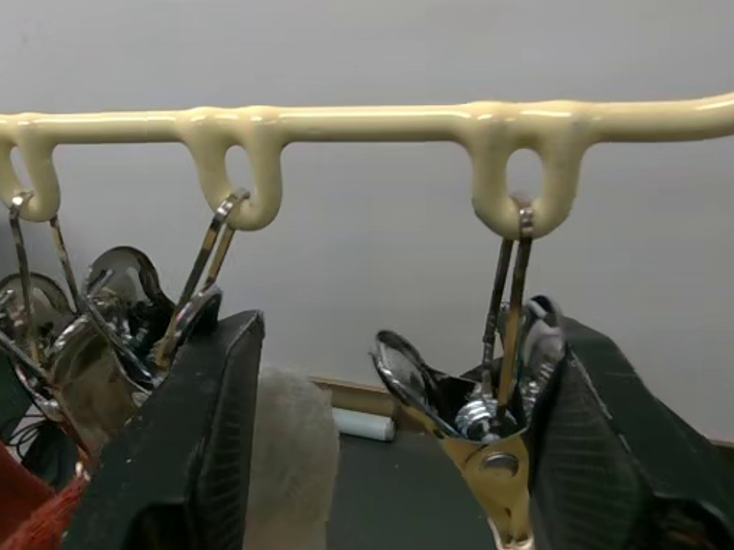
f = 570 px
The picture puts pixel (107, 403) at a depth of 10.3 cm.
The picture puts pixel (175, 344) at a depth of 8.9 cm.
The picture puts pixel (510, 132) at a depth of 8.4 cm.
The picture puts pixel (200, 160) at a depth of 9.5 cm.
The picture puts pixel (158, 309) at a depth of 10.3 cm.
